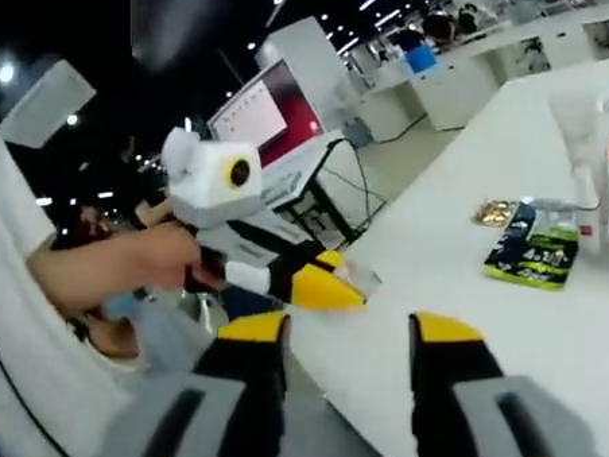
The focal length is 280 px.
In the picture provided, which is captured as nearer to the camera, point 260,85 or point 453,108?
point 260,85

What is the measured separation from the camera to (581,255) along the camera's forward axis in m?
0.204

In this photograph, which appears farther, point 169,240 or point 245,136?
point 245,136

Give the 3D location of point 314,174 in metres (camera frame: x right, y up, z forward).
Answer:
(0.020, 0.106, 0.551)

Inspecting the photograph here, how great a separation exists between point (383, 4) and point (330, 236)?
4686 mm

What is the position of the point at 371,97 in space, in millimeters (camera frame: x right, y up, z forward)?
(892, 1792, 3505)

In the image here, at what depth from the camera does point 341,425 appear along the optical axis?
0.885 feet

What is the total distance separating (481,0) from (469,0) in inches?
9.84

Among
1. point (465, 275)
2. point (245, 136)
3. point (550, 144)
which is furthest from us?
point (245, 136)

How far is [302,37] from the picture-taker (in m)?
4.114

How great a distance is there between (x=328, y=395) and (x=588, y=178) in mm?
379

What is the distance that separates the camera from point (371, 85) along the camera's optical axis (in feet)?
12.184

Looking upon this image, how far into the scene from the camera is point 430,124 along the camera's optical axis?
3314 millimetres

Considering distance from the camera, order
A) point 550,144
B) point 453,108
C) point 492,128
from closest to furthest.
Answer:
1. point 550,144
2. point 492,128
3. point 453,108

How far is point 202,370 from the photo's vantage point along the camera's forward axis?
0.245 ft

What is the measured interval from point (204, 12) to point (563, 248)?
0.714 meters

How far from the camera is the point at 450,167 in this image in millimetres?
579

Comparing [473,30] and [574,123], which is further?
[473,30]

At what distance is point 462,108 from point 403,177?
100.5 centimetres

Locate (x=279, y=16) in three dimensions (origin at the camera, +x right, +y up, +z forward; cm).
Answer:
(-57.7, 363.0, 391.4)

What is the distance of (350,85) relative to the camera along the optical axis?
3.785 m

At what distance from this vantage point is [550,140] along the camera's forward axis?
1.261ft

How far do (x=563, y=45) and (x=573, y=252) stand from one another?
85.43 inches
